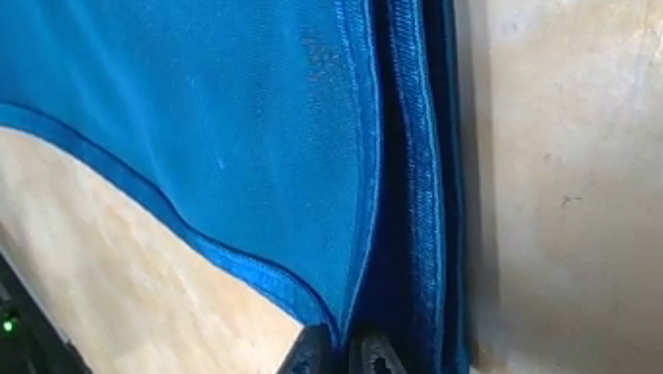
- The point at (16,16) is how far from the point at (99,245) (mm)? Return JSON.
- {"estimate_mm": 96}
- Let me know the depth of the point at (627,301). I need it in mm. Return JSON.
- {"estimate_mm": 104}
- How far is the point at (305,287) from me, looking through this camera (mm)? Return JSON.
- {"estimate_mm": 173}
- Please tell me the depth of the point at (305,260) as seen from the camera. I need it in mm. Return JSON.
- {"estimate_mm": 170}
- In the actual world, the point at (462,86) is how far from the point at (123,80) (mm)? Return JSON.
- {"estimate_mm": 123}
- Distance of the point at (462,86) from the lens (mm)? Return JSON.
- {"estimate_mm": 114}
